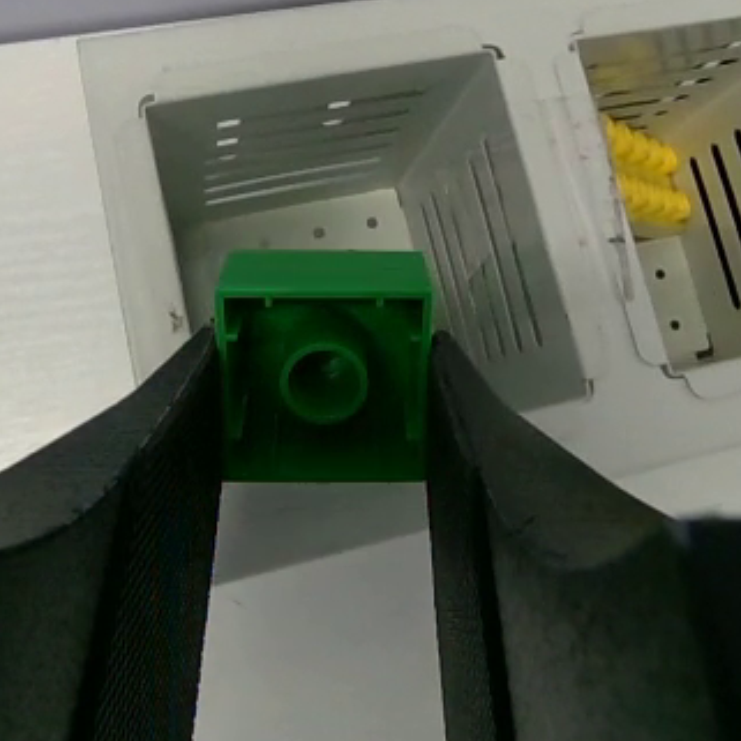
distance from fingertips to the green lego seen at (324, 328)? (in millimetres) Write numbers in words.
fourteen millimetres
